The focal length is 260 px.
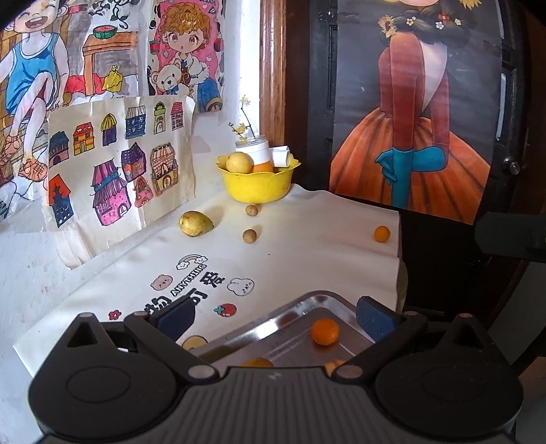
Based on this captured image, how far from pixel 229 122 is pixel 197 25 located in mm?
299

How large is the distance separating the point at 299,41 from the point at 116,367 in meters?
0.870

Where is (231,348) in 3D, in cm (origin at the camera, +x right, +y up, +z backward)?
(-5.2, -13.3, -27.9)

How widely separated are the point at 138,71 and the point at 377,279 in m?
0.577

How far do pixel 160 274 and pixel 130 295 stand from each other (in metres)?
0.069

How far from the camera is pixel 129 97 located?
1.144 ft

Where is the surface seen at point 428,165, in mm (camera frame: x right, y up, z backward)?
(530, 250, -739)

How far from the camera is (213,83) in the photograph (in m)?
0.547

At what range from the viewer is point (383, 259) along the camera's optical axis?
0.437 meters

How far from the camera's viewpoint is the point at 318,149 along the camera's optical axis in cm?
88.0

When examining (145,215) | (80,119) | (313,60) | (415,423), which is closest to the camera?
(415,423)

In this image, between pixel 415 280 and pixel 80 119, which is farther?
pixel 415 280

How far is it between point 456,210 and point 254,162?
0.749 metres

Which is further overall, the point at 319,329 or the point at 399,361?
the point at 319,329

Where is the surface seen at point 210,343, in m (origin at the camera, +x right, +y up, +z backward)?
(-0.077, -0.126, -0.274)

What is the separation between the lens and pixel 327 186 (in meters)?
0.940

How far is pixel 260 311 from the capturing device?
34.5cm

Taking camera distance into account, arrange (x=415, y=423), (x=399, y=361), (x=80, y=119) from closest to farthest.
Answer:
(x=415, y=423) → (x=399, y=361) → (x=80, y=119)

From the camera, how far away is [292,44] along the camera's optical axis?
0.585 meters

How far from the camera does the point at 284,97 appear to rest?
0.631 metres

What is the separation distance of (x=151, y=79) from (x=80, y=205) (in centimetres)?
27.6

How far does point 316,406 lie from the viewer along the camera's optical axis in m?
0.047
